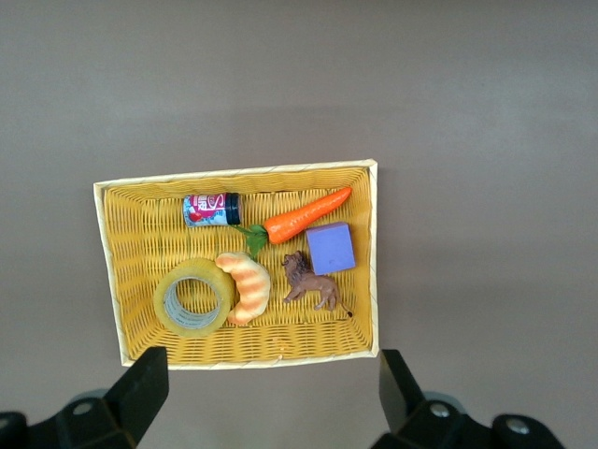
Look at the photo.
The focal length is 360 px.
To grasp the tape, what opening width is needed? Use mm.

107 mm

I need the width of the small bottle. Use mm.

43 mm

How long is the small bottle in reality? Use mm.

81 mm

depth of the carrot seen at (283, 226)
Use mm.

531 mm

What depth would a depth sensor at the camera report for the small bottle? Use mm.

511 mm

